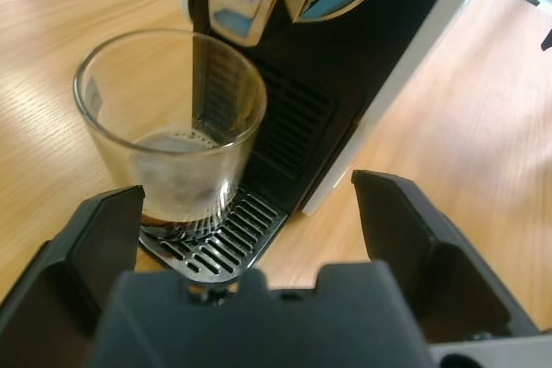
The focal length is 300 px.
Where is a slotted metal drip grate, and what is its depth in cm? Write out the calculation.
Pixel: (215, 258)
Endpoints: (168, 265), (283, 214)
Span in the image = sqrt((283 - 168)**2 + (265 - 214)**2) = 126 px
Actual span ~ 7.6 cm
Depth = focal length * actual span / span in the image = 300 * 7.6 / 126 = 18.1 cm
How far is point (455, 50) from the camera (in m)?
0.410
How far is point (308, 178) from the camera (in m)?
0.160
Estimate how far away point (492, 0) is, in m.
0.563
